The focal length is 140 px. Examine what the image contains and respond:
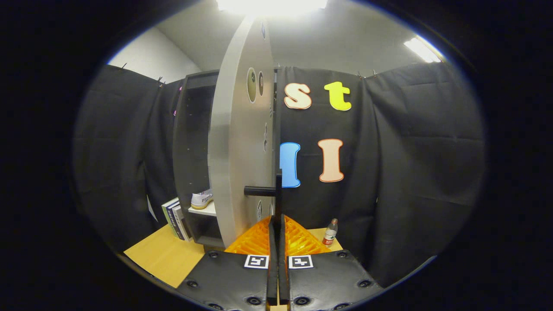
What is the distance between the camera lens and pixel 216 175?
9.7cm

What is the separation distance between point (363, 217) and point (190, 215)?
1.009m

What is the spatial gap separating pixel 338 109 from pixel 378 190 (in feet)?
2.116

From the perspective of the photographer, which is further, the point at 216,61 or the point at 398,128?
the point at 216,61

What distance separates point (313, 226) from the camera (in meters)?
0.806

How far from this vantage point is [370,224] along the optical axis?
2.519 feet

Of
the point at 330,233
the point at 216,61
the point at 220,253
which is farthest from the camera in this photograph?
the point at 216,61

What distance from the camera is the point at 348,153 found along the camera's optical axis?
76.6 centimetres

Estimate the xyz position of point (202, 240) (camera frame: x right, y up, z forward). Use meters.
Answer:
(-0.354, -0.419, 0.477)

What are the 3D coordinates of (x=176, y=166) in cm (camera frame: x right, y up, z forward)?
(-36.0, -2.0, 39.9)

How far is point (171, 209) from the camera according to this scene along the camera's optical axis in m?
0.495

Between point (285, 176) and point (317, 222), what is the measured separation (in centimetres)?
40.4

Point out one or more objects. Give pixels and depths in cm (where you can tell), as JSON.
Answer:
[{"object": "dark shoe cabinet", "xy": [190, 142], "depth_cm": 48.5}, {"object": "black handle", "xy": [276, 192]}, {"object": "small bottle", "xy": [330, 232], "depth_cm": 55.9}, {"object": "white shoe", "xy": [201, 199], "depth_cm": 47.5}, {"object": "wooden table", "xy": [164, 259]}]

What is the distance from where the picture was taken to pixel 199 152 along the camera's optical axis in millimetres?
567

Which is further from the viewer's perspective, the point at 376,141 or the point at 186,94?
the point at 376,141

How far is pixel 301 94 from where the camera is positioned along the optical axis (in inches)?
29.23

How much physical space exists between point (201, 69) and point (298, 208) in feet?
7.742

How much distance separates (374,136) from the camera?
0.736m
